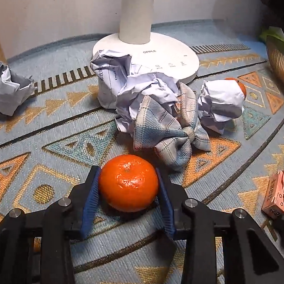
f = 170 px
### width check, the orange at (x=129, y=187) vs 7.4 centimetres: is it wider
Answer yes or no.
No.

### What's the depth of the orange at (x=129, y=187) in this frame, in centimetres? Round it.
10 centimetres.

